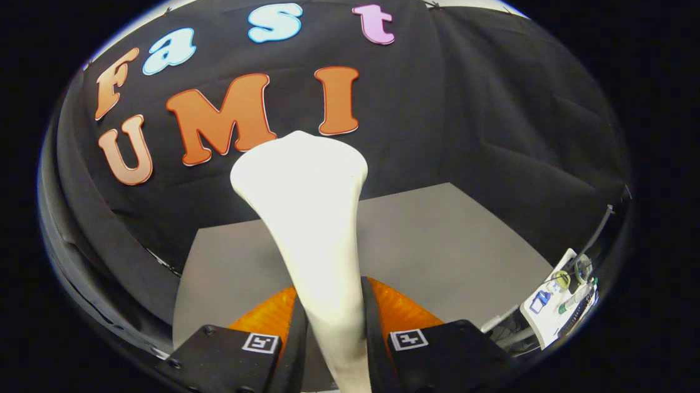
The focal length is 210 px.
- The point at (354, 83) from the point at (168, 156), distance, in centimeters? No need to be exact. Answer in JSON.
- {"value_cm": 80}
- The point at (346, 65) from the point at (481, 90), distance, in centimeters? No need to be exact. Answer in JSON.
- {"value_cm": 64}
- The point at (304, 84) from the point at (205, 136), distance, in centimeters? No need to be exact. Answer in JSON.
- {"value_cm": 42}
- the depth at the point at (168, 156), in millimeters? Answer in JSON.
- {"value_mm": 521}
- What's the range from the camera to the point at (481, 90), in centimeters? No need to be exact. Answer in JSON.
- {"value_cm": 70}
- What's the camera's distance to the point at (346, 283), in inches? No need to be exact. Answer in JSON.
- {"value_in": 4}
